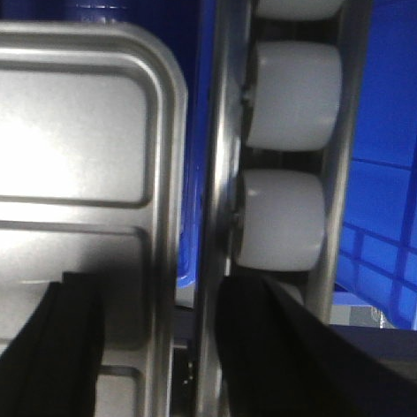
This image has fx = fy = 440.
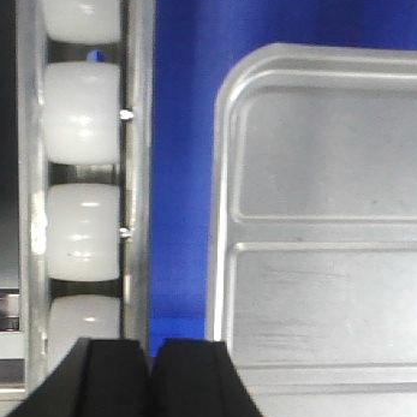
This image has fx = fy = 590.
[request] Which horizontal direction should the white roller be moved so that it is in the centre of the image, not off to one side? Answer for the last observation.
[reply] right
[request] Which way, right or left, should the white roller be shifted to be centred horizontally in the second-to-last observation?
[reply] left
